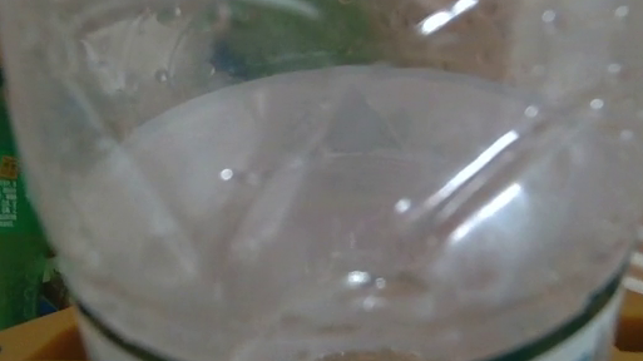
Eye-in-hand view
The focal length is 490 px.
Which half of the frame is the worse place to drop a tool that must not touch the green bottle located at (x=0, y=237), left or right? Answer in JSON.
=> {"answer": "left"}
Should someone push the green bottle located at (x=0, y=237) leftward, as the camera sees it, to bring it within the gripper's reach? Answer in JSON.
=> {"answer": "no"}
